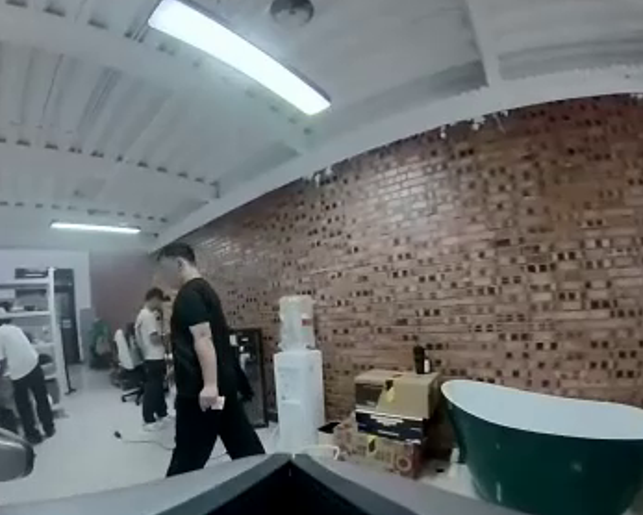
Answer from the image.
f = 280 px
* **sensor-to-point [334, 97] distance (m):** 2.3
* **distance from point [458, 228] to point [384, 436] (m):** 1.5
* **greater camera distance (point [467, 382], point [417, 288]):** point [417, 288]
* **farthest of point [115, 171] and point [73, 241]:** point [73, 241]
